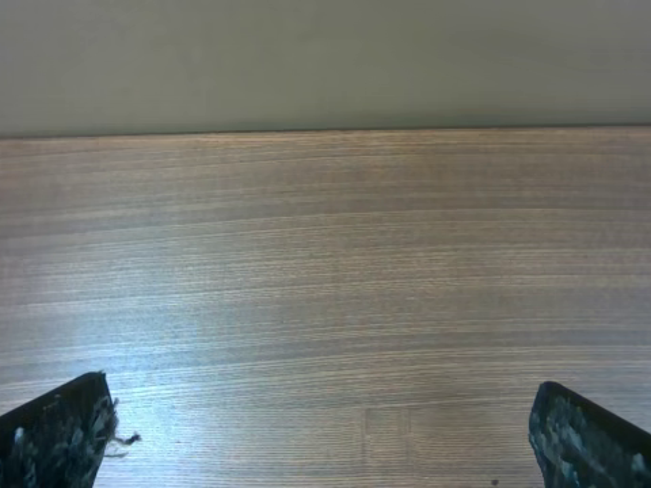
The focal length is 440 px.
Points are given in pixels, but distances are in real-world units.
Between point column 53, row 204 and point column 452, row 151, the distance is 16.7 inches.
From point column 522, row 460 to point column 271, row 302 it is 9.8 inches.
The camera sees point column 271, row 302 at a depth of 16.1 inches.
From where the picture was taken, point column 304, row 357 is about 15.3 inches away.
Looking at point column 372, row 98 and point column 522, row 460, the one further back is point column 372, row 98.
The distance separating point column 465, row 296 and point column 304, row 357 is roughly 6.2 inches.
